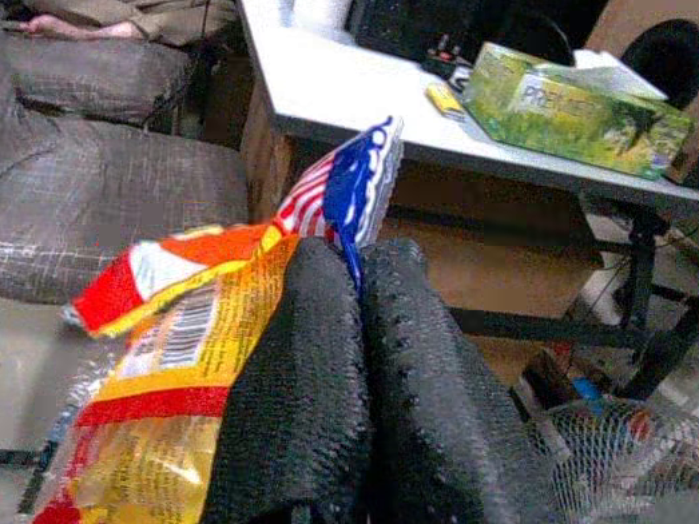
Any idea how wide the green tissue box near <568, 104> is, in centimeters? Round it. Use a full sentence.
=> From the image, the width of the green tissue box near <568, 104> is estimated at 8 cm.
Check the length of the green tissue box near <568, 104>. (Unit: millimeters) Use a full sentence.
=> End to end, the green tissue box near <568, 104> spans about 213 mm.
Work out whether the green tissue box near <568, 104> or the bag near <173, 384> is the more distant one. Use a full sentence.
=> Between the green tissue box near <568, 104> and the bag near <173, 384>, the one lying at greater depth is the green tissue box.
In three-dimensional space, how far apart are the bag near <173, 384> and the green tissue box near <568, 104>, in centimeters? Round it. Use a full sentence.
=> A straight line from the bag near <173, 384> to the green tissue box near <568, 104> would be 48 cm long.
